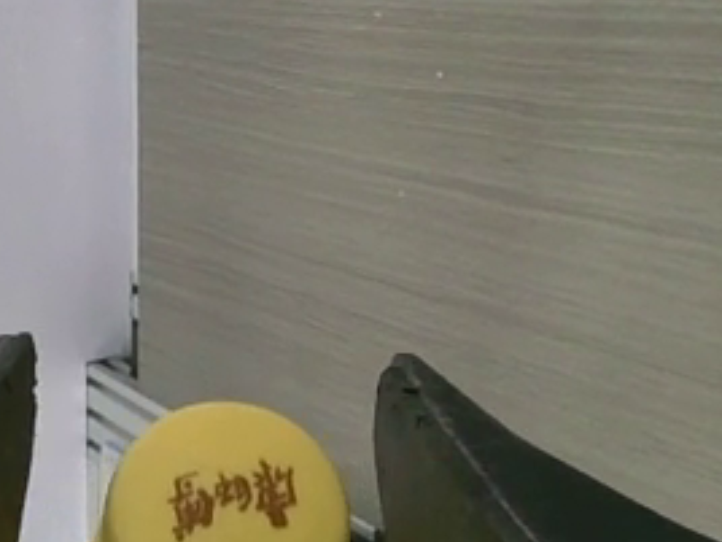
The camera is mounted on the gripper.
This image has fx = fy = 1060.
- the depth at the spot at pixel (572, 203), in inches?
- It's roughly 21.0 inches from the lens.
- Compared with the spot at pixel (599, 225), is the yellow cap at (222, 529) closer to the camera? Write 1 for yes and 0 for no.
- 1
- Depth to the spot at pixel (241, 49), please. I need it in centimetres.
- About 68.9 centimetres.
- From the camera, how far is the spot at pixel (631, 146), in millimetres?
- Maybe 507 millimetres.
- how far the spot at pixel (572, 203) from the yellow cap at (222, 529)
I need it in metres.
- About 0.412 metres apart.
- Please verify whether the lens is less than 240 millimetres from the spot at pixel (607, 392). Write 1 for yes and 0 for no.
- 0
